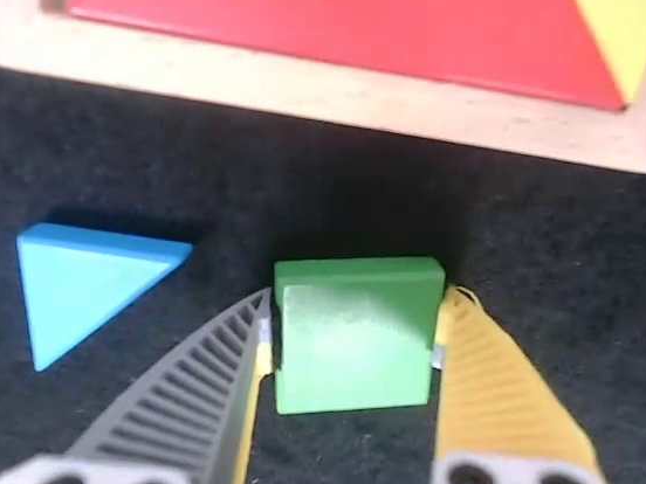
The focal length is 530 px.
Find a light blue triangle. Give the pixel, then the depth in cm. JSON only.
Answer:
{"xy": [82, 283], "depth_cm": 10.9}

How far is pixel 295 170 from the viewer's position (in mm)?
104

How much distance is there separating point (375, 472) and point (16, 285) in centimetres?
9.6

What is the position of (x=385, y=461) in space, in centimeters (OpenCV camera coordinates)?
(1.6, 5.5, 13.6)

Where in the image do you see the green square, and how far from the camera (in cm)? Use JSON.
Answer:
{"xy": [357, 336], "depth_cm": 11.6}

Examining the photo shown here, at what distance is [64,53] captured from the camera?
0.089 meters

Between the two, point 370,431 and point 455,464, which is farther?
point 370,431

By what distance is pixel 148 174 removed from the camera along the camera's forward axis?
10.6 centimetres

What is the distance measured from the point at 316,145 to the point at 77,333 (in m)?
0.065

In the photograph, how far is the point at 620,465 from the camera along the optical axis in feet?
0.438

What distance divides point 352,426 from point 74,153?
8.8 cm

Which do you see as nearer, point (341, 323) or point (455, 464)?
point (455, 464)

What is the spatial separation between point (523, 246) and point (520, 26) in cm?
4.3

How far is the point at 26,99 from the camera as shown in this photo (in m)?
0.100

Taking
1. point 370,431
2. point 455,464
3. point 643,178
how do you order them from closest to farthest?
1. point 455,464
2. point 643,178
3. point 370,431

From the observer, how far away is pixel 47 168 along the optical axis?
0.347 ft

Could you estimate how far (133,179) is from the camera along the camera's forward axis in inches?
4.18

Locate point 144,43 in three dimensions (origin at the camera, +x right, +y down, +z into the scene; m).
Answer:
(-0.030, -0.033, 0.087)

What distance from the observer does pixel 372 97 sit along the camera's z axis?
0.295 feet
